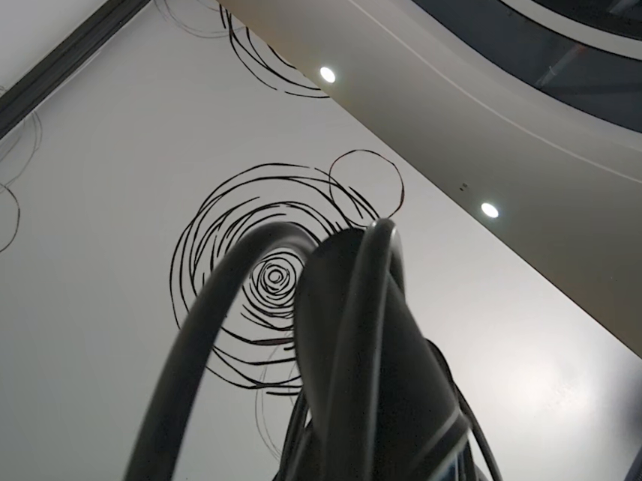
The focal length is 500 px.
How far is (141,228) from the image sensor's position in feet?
2.457

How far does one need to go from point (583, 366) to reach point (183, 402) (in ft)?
2.636

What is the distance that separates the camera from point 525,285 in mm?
775

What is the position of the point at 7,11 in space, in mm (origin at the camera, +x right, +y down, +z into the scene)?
(-403, -278, 633)

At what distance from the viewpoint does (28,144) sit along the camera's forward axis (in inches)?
29.74

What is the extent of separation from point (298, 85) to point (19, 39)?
397 millimetres

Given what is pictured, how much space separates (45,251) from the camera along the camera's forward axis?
2.413 ft

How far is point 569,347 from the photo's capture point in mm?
766

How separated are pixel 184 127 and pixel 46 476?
0.465m

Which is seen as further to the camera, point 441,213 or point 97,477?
point 441,213

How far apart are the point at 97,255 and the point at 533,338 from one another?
64.8cm

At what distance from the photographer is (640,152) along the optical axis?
1.924m

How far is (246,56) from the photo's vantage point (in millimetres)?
800

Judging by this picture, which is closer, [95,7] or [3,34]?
[3,34]

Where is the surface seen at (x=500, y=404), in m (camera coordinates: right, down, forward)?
(0.260, 0.216, 0.748)

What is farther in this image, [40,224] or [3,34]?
[40,224]

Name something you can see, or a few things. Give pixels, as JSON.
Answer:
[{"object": "blue-padded headband", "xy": [354, 409]}]

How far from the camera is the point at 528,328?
76.6cm
